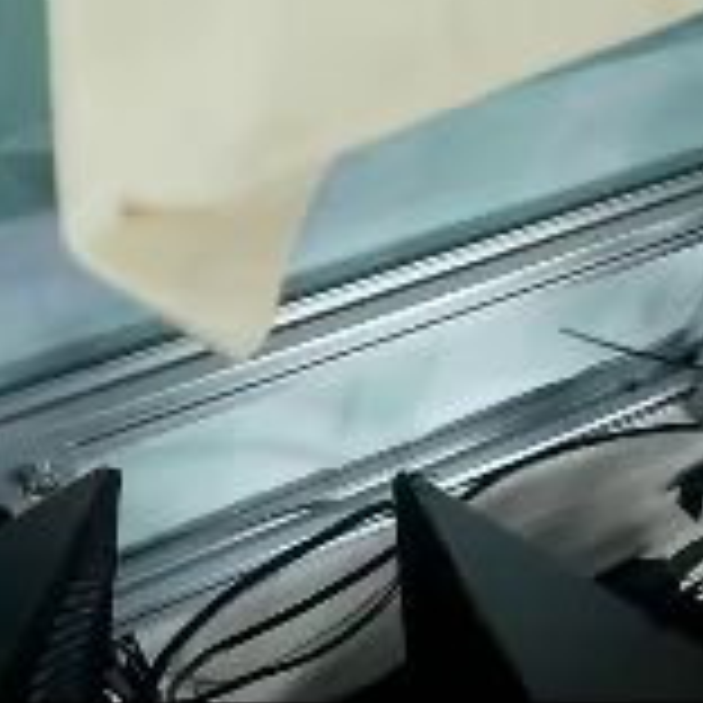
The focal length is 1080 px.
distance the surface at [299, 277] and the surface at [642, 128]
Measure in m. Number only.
0.111
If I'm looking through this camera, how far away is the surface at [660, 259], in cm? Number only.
39.3
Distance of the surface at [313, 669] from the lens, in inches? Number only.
23.4
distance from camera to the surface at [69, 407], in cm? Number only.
28.7
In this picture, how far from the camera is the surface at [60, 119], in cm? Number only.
20.8
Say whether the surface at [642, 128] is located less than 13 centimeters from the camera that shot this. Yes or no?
no
